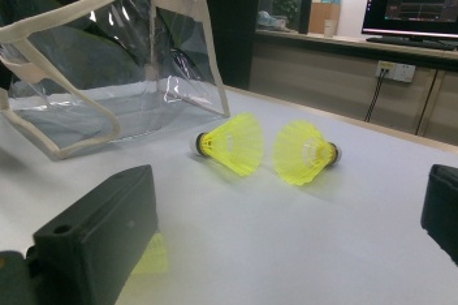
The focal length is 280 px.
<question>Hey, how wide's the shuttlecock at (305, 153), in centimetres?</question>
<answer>The real-world width of the shuttlecock at (305, 153) is close to 6.0 centimetres.</answer>
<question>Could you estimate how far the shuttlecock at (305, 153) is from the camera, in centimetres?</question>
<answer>The depth of the shuttlecock at (305, 153) is 30.9 centimetres.</answer>
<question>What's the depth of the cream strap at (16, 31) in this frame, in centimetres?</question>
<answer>Relative to the camera, the cream strap at (16, 31) sits at a depth of 21.0 centimetres.</answer>
